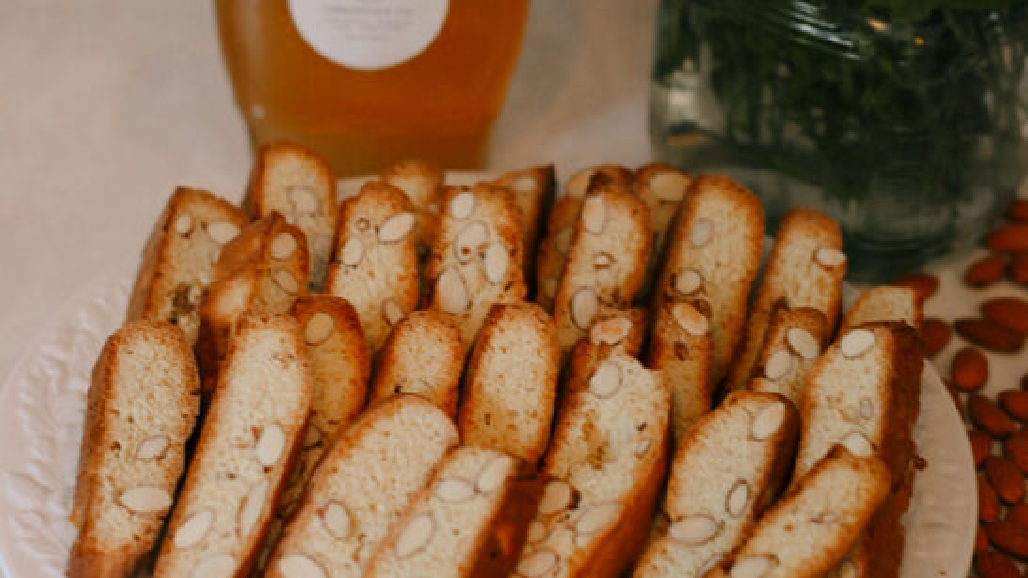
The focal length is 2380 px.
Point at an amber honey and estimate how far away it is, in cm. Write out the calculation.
Position in the image: (383, 96)
Opposite edges: (224, 51), (514, 59)
Apparent span = √((514 − 224)² + (59 − 51)²) = 290 px
Real span ≈ 9.7 cm
Distance from the camera = focal length × real span ÷ apparent span = 2380 × 9.7 ÷ 290 = 79.6 cm
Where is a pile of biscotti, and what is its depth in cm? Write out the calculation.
Position in the image: (496, 437)
Opposite edges: (89, 430), (910, 445)
Apparent span = √((910 − 89)² + (445 − 430)²) = 821 px
Real span ≈ 22.4 cm
Distance from the camera = focal length × real span ÷ apparent span = 2380 × 22.4 ÷ 821 = 64.9 cm
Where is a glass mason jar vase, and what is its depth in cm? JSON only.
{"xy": [861, 55], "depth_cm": 73.7}
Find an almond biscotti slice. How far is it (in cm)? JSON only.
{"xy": [578, 531], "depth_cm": 63.2}
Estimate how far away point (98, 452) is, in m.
0.64
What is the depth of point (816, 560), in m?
0.62
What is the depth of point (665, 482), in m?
0.67
